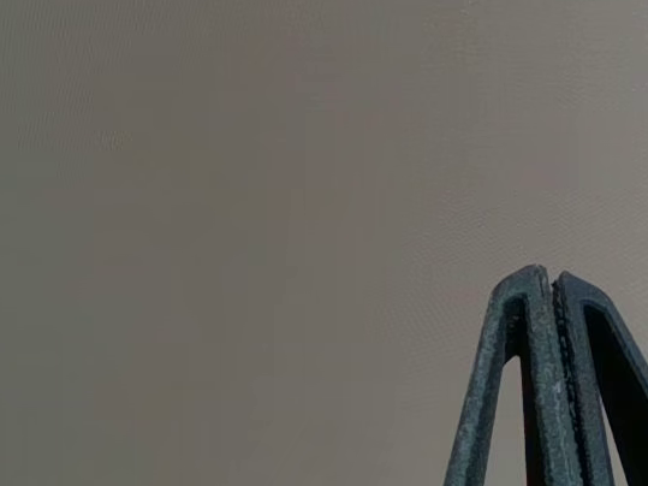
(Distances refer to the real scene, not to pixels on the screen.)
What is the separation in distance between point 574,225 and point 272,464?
0.283 m

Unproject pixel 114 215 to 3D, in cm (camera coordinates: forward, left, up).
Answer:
(45.5, 10.9, 1.3)

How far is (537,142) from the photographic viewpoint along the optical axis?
1.289 ft

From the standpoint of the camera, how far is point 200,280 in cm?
47.4

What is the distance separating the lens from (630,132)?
0.383m

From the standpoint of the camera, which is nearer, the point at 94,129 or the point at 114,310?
the point at 94,129

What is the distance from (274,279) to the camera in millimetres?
466

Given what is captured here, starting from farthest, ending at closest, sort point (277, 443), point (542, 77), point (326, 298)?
1. point (277, 443)
2. point (326, 298)
3. point (542, 77)

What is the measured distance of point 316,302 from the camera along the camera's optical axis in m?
0.473

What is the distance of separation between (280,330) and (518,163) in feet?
0.592

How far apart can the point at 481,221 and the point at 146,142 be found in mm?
177

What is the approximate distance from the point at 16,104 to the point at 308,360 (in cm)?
20.9

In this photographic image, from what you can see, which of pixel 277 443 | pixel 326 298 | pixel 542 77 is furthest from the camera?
pixel 277 443

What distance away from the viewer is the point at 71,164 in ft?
1.447

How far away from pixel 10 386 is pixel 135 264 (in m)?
0.144

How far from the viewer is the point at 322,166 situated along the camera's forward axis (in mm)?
420

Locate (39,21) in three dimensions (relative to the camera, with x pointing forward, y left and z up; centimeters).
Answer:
(39.9, 12.5, 9.9)

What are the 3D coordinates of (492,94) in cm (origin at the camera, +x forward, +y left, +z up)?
(38.3, -8.3, 7.3)

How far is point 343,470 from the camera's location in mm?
560

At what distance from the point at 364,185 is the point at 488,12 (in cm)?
11.1

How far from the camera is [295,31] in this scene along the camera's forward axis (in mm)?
382

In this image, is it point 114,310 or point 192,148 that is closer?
point 192,148

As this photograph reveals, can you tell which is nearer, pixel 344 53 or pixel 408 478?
pixel 344 53
